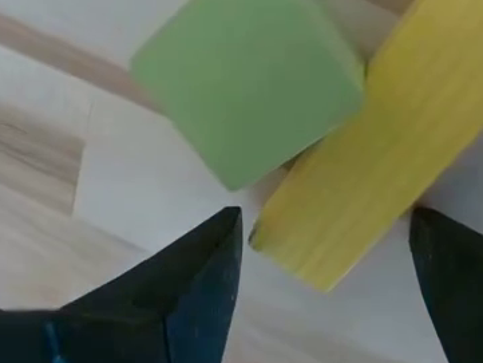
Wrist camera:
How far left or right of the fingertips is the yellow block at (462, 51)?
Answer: 20mm to the right to line up with the yellow block at (462, 51).
